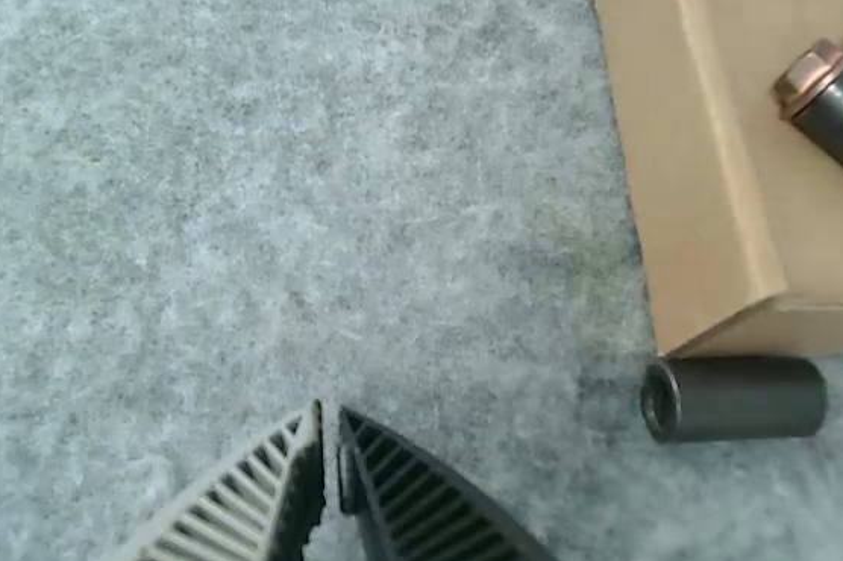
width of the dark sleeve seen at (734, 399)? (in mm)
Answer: 16 mm
